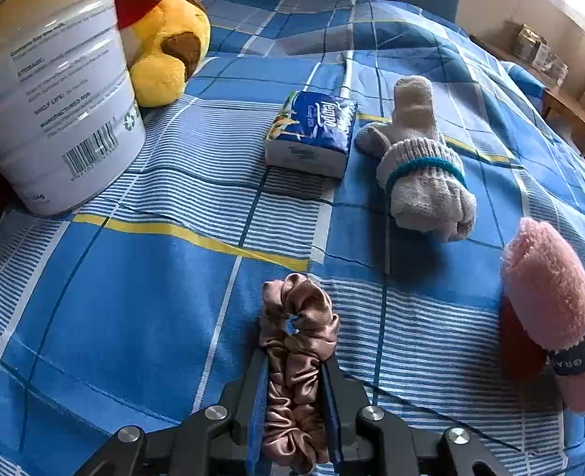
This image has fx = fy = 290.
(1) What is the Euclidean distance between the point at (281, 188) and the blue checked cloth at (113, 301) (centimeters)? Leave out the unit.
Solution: 11.6
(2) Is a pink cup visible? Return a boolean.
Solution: false
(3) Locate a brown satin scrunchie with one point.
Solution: (298, 357)
